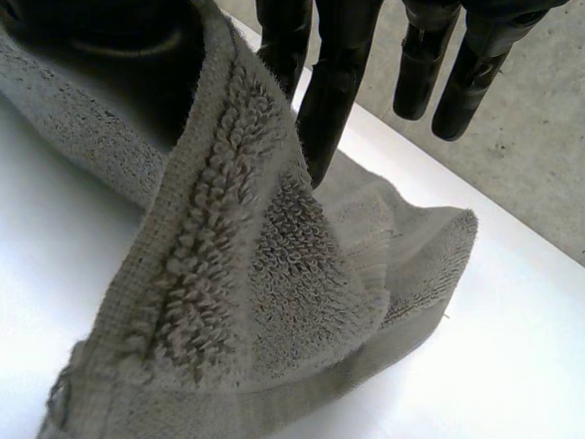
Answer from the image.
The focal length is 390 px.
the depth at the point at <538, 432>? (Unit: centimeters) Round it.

About 25 cm

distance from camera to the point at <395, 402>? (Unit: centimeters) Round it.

About 22 cm

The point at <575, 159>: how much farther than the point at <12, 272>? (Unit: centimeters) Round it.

About 39 cm

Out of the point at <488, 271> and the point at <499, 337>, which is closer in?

The point at <499, 337>

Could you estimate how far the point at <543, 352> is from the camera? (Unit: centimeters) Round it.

About 33 cm

